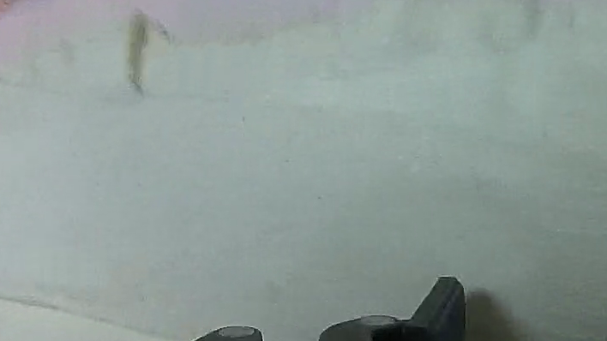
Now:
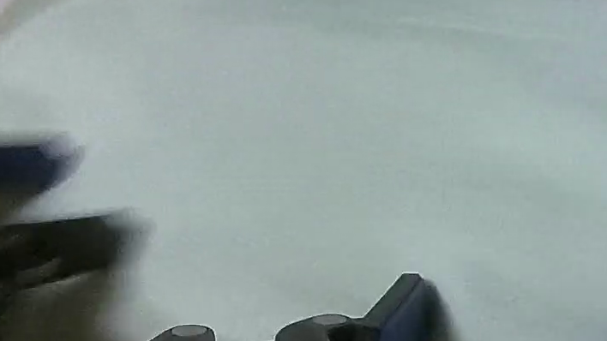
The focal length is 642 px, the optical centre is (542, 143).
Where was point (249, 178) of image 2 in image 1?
[138, 231]
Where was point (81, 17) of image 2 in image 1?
out of view
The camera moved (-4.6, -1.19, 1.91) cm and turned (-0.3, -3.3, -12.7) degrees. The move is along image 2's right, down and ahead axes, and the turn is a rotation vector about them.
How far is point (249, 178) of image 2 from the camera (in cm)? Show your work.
Match in image 1: (138, 231)
Lens distortion: too large to triangulate
Estimated depth: about 18.8 cm
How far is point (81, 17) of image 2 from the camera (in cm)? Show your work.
Match in image 1: out of view, so can't triangulate
Estimated depth: about 25.4 cm
